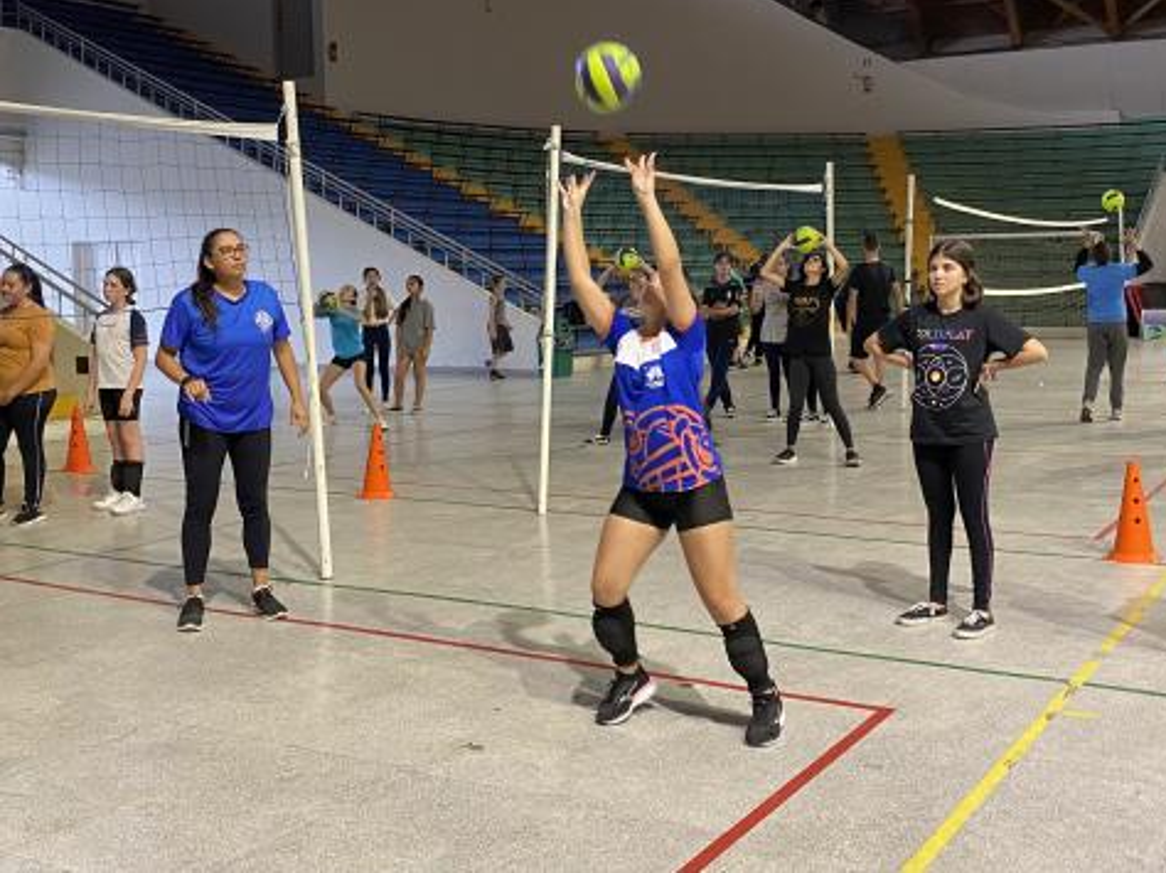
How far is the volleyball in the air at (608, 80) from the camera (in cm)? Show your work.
Opposite edges: (608, 40), (608, 113)
True size ≈ 29.6 cm
Size in pixels = 113 − 40 = 73 px
Focal length ≈ 1240 px
Depth = focal length × true size / size in pixels = 1240 × 29.6 / 73 = 502.8 cm
